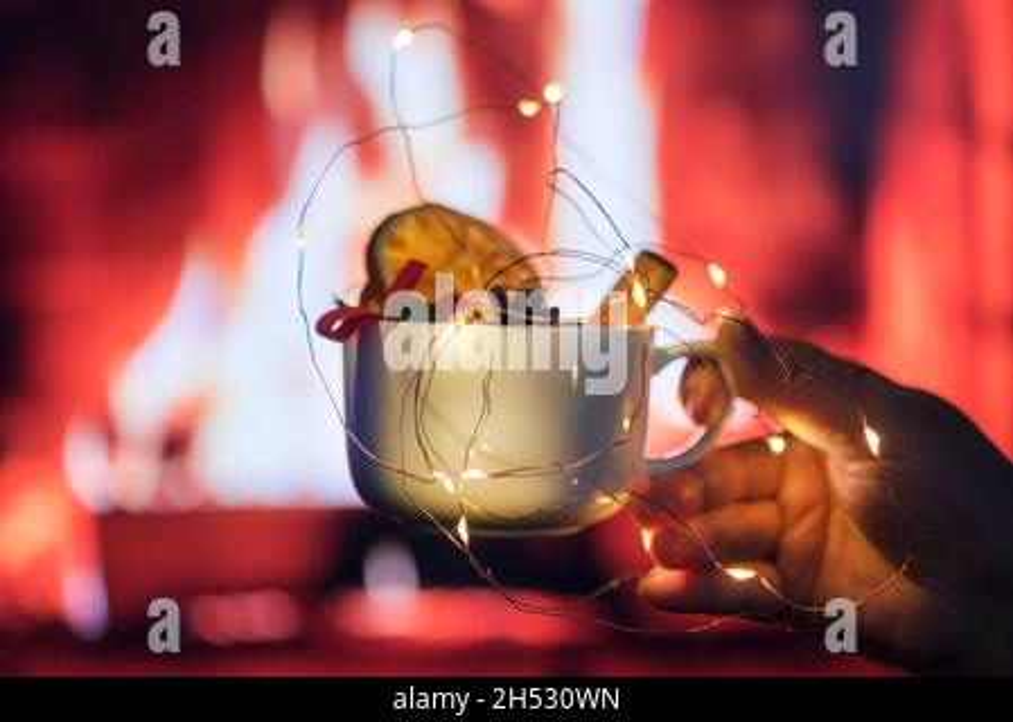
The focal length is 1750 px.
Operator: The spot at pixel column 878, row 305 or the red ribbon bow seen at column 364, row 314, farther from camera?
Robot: The spot at pixel column 878, row 305 is further.
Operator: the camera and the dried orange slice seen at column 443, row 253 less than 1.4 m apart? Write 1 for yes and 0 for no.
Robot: 1
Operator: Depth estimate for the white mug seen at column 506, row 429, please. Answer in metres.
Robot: About 0.546 m.
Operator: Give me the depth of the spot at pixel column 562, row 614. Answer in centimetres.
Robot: About 86.2 cm from the camera.
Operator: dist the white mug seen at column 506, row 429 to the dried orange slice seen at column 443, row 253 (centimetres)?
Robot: I'd say 8.3 cm.
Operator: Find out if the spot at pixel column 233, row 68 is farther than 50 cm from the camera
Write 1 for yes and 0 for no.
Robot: 1
